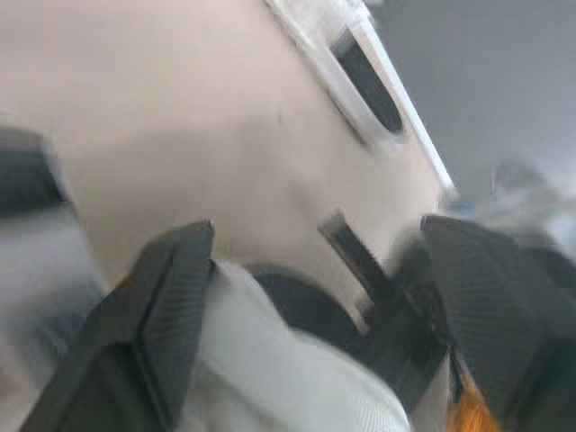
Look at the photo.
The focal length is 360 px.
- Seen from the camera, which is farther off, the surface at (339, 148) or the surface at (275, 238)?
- the surface at (339, 148)
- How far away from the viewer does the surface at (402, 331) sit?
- approx. 14.8 centimeters
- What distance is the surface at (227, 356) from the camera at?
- approx. 8.8 centimeters
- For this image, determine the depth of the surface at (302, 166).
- approx. 22.8 centimeters
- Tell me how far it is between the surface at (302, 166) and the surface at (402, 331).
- approx. 11.9 centimeters
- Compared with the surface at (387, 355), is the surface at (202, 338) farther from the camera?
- no
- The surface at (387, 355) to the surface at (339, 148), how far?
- approx. 17.8 centimeters
